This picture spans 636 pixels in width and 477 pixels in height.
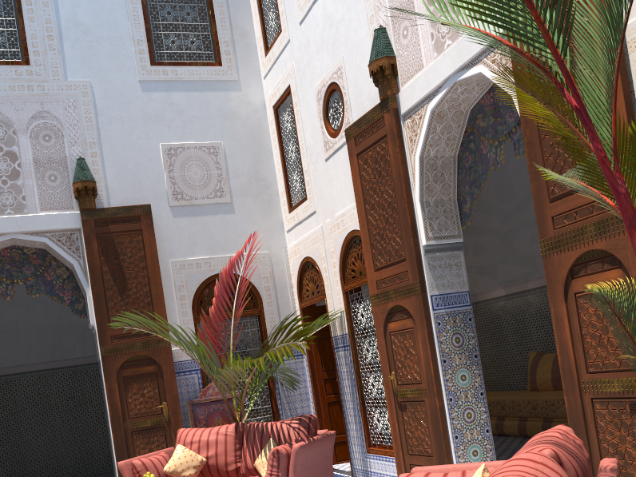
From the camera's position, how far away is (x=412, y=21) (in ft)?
14.0

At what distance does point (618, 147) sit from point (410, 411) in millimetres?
2677

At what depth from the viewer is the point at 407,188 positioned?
4.32 metres

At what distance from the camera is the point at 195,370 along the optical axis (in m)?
5.86

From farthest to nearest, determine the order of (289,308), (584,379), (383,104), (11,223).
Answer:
(289,308) → (11,223) → (383,104) → (584,379)

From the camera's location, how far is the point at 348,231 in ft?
17.1

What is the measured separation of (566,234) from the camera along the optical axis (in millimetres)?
3074

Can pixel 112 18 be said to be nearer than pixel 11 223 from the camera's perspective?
No

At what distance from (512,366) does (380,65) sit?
3.96 meters

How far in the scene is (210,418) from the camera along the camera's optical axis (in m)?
5.72

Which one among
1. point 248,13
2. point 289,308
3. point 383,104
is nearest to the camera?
point 383,104

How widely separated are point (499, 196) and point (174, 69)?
11.1ft

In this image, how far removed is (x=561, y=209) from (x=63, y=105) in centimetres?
437

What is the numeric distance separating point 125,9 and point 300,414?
3824 mm

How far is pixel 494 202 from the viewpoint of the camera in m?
7.39

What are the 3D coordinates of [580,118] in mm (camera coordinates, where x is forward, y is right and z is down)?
(1808, 639, -285)

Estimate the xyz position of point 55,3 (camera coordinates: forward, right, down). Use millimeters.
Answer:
(6159, -2197, -1936)

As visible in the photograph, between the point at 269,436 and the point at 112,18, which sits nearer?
the point at 269,436

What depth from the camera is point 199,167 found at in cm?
629

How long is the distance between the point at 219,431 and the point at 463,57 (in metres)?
2.77

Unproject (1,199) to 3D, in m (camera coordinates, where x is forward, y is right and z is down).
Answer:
(5.62, -2.53, -0.31)

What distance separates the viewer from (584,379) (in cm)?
301

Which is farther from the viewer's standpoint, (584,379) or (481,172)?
(481,172)
